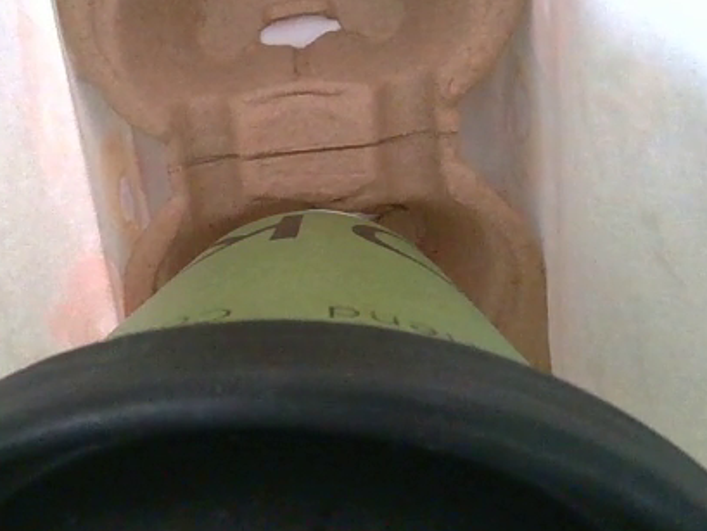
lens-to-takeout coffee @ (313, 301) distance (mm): 89
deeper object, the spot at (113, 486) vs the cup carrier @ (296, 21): cup carrier @ (296, 21)
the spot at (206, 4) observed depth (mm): 180
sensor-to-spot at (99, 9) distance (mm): 147
